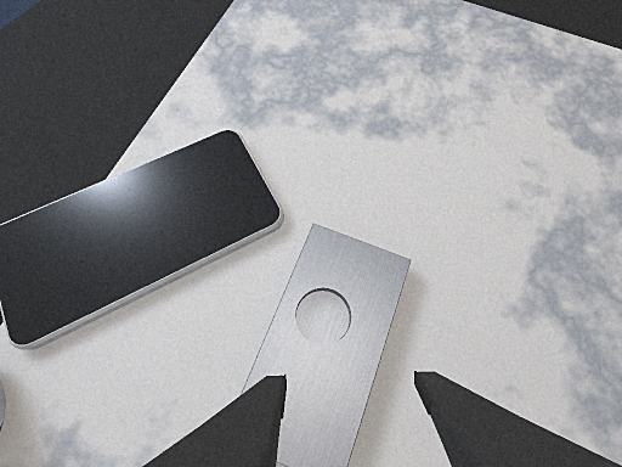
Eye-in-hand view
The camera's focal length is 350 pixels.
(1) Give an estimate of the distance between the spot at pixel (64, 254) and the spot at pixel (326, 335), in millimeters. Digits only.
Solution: 142
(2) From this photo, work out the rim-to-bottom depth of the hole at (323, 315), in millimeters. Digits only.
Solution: 8
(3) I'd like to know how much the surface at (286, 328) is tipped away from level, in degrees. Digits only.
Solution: 0
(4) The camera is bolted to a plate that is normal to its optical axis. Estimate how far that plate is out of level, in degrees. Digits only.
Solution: 20
